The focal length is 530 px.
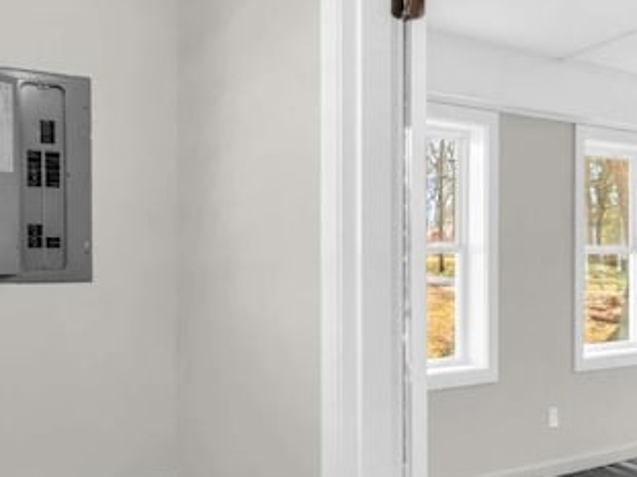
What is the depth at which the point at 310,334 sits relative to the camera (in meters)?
1.44

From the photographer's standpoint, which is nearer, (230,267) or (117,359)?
(230,267)

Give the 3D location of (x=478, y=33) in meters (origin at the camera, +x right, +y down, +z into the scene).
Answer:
(0.75, -1.02, 2.92)

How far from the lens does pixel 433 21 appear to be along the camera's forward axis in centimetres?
276

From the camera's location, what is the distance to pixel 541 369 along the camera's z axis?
3.23 m

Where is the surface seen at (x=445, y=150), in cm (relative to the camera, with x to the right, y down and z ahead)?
(65, -48, 315)

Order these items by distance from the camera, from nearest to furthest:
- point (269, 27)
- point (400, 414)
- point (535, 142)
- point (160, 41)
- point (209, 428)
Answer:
point (400, 414) → point (269, 27) → point (209, 428) → point (160, 41) → point (535, 142)

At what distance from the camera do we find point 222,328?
1.93m

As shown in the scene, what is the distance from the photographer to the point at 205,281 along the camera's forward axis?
6.83 feet

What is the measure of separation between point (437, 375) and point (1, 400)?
213cm

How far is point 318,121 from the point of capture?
143 centimetres

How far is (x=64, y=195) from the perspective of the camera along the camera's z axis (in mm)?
2104

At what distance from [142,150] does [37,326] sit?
91cm

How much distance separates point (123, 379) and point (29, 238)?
76 cm

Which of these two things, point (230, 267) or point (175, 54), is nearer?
point (230, 267)

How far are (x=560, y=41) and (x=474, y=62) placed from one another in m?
0.40

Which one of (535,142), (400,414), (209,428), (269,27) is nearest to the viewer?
(400,414)

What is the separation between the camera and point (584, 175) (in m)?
3.42

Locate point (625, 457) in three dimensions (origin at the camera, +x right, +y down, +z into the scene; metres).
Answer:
(1.74, 1.31, 3.48)

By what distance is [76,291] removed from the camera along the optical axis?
2.14 metres

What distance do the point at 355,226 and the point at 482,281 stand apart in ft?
6.43

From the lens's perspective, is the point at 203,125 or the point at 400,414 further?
the point at 203,125

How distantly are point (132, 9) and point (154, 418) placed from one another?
1889 millimetres
